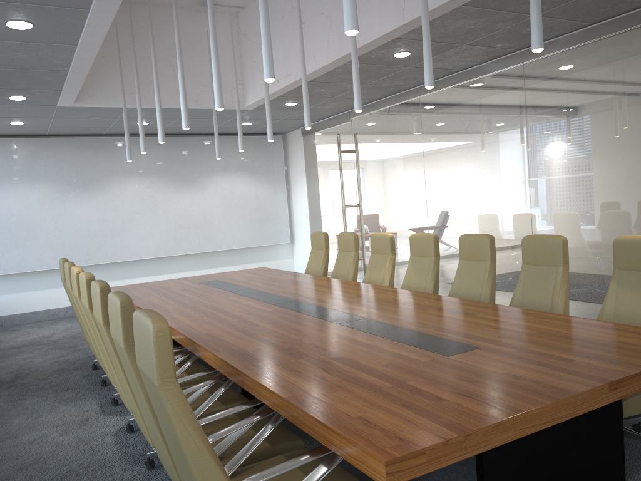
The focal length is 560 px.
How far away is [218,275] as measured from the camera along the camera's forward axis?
7992mm

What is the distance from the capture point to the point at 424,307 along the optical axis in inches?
180

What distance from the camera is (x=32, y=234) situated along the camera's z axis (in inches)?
406

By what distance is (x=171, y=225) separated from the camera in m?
11.6

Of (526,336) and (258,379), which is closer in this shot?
(258,379)

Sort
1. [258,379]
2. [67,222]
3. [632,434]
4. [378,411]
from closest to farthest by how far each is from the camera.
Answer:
[378,411], [258,379], [632,434], [67,222]

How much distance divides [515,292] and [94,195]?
862cm

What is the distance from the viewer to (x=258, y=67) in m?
8.49

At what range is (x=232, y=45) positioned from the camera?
7.63 m

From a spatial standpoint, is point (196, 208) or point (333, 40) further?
point (196, 208)

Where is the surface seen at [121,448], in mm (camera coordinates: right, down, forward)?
(-1583, 1652, 4406)

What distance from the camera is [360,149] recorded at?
401 inches

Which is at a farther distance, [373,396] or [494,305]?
[494,305]

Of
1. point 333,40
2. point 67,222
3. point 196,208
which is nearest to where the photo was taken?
point 333,40

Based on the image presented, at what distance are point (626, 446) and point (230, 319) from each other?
310cm

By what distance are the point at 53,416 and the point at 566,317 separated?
4610 millimetres

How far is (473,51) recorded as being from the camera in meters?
6.71

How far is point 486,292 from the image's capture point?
521cm

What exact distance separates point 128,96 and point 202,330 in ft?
17.0

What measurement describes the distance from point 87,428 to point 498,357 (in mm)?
3687

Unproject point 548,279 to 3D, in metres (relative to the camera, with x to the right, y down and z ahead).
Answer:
(1.91, 0.33, 4.65)

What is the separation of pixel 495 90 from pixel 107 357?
18.7 feet

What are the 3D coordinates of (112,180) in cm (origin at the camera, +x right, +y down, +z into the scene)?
(-410, -118, 1098)
